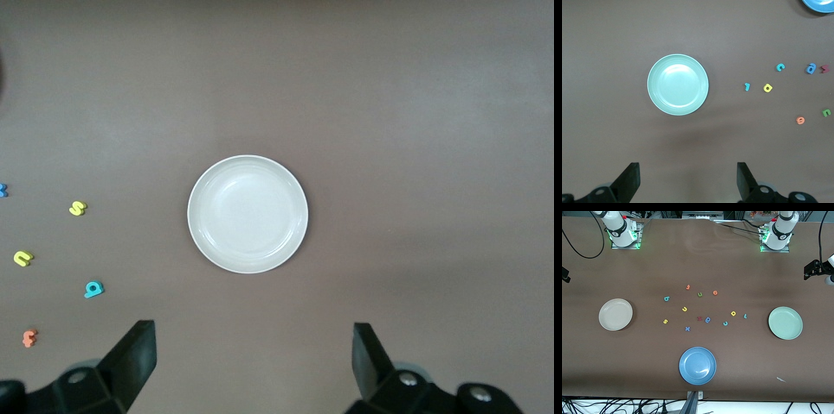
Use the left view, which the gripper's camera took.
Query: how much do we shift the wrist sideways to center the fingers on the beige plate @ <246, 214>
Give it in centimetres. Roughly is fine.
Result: Left: 4cm
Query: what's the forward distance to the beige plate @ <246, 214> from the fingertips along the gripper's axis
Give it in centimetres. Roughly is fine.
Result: About 41cm
